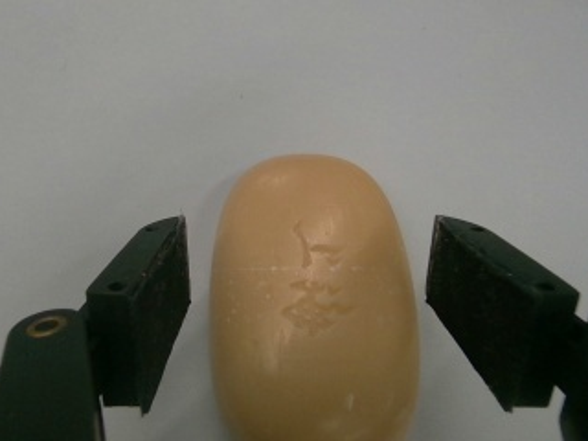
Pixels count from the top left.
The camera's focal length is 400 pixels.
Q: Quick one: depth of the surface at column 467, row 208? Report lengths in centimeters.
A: 14.7
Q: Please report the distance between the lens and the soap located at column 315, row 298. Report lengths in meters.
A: 0.088
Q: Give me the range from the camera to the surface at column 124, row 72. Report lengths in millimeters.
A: 168
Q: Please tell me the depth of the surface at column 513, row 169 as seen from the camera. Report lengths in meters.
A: 0.156
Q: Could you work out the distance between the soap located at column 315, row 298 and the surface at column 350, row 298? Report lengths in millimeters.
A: 8
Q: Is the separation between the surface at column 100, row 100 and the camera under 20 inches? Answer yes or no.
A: Yes
